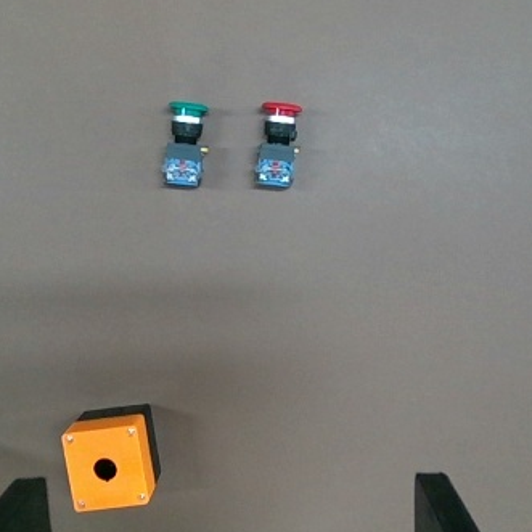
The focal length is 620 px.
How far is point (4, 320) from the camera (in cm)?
63.2
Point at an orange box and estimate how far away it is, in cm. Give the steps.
Pixel: (111, 454)
Endpoints: (66, 464), (156, 453)
Span in the image = √((156 - 66)² + (464 - 453)²) = 91 px
Physical span ≈ 8.4 cm
Depth = focal length × physical span / span in the image = 620 × 8.4 / 91 = 57.2 cm
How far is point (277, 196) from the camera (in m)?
0.615
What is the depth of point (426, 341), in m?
0.629
